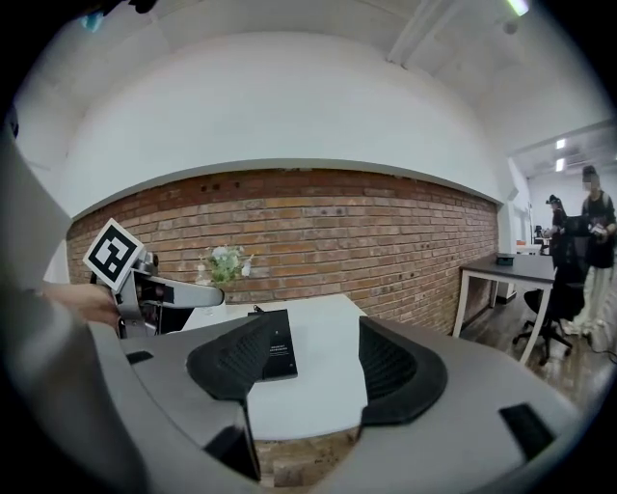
Question: is pixel column 370, row 349 further away than 30 millimetres from cam
Yes or no?
Answer: yes

Question: is pixel column 378, row 303 further away than 390 millimetres from cam
Yes or no?
Answer: yes

Question: is pixel column 217, row 250 further away than 250 millimetres from cam
Yes or no?
Answer: yes

Question: is pixel column 361, row 258 further away than 1000 millimetres from cam
Yes or no?
Answer: no

